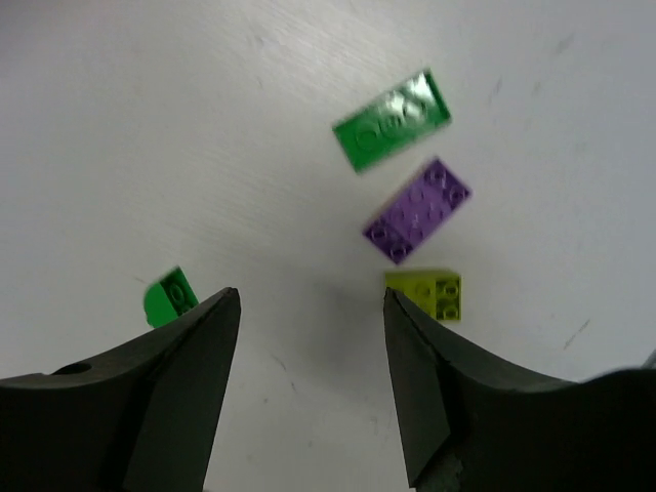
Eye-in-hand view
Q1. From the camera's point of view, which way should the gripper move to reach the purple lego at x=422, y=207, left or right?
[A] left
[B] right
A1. [B] right

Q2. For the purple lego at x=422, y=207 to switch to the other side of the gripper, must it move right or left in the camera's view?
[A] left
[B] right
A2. [A] left

